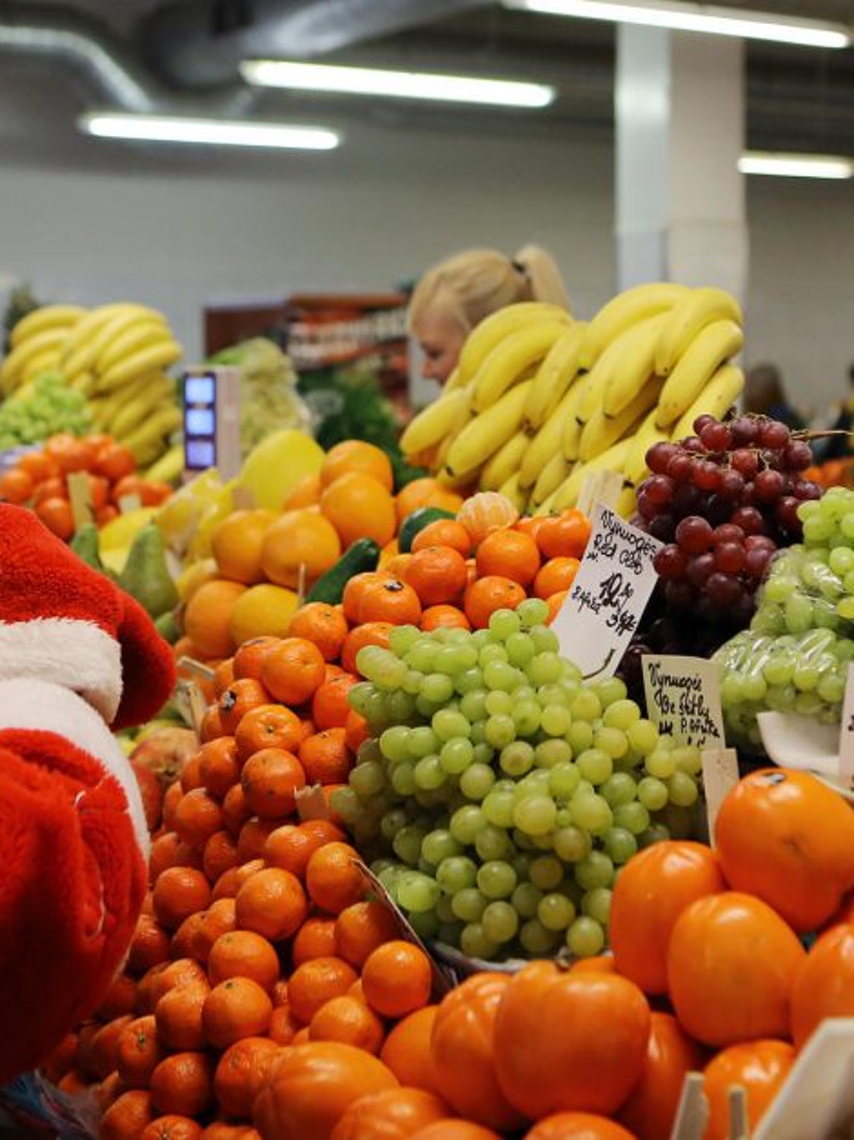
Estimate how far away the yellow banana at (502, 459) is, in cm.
315.4
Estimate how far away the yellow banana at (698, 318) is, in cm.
292.4
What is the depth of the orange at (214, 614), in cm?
299.2
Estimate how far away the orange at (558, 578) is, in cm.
222.5
